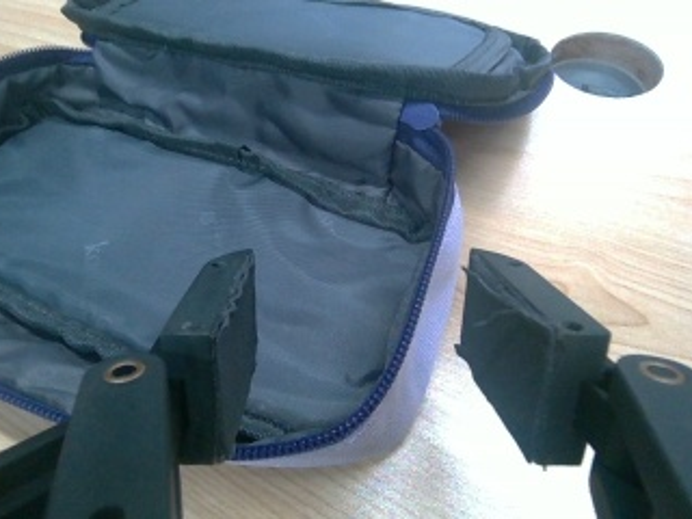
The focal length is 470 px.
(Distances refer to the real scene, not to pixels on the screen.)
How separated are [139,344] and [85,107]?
127 millimetres

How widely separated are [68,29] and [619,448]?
0.33 metres

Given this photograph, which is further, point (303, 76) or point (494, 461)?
point (303, 76)

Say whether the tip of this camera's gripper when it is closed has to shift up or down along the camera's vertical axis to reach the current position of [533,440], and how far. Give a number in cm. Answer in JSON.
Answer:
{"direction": "down", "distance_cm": 2.3}

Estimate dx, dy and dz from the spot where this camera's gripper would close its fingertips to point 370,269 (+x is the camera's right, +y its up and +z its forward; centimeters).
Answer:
(0.6, 0.3, 5.3)

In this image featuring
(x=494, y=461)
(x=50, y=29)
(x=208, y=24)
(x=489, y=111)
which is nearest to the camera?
(x=494, y=461)

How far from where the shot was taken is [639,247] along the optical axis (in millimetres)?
174

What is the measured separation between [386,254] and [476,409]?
5.9 cm

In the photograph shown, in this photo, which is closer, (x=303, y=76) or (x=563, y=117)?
(x=303, y=76)

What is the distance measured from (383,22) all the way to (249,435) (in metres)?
0.17

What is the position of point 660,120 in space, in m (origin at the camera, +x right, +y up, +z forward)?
(0.134, 0.060, 0.207)

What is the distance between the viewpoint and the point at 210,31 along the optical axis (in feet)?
0.62

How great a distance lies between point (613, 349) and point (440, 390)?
0.06 m

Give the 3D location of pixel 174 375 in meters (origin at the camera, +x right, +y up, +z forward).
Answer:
(-0.026, -0.017, 0.069)

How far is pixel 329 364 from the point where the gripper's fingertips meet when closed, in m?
0.04

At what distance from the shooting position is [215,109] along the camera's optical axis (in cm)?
20.0

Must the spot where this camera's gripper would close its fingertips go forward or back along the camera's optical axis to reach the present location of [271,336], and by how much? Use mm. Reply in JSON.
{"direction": "forward", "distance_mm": 41}

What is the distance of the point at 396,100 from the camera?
16.4 cm

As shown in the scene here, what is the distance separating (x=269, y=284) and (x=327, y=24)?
110 millimetres

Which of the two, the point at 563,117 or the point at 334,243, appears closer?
the point at 334,243

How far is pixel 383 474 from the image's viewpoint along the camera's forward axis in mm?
138

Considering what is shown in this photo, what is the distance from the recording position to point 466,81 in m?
0.16

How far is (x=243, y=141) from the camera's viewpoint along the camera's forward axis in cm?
19.8

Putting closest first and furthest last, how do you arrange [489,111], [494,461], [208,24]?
[494,461], [489,111], [208,24]

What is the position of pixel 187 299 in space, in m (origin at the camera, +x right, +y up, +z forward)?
(-0.028, -0.007, 0.080)

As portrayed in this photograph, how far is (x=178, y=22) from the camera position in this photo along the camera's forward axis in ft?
0.64

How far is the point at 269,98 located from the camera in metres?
0.19
